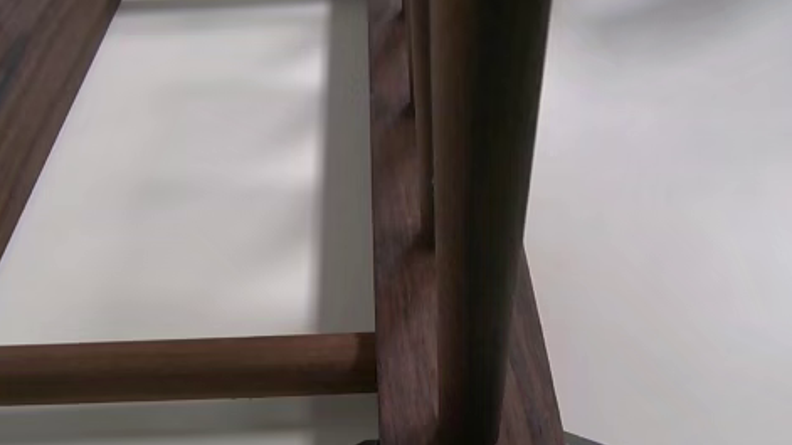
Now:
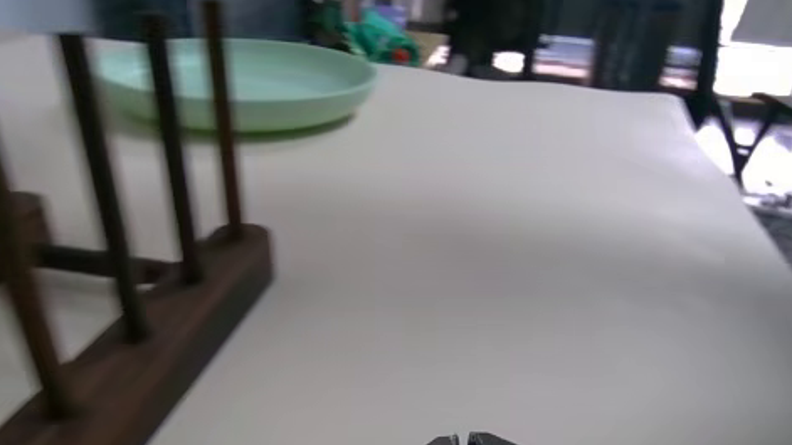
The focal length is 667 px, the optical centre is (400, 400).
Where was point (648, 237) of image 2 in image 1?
out of view
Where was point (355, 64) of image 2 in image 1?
out of view
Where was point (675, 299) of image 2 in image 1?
out of view
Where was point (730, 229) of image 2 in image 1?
out of view
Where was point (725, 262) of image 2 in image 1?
out of view
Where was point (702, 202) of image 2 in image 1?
out of view
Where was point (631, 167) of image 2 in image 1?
out of view
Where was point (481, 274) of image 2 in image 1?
out of view
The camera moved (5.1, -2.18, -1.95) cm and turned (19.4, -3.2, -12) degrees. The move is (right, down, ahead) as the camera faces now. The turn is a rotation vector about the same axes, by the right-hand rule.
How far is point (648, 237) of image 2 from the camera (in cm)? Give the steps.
Same point in image 1: out of view, so can't triangulate
Estimated depth ≈ 32.9 cm
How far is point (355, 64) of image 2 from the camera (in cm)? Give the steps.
Same point in image 1: out of view, so can't triangulate
Estimated depth ≈ 50.5 cm
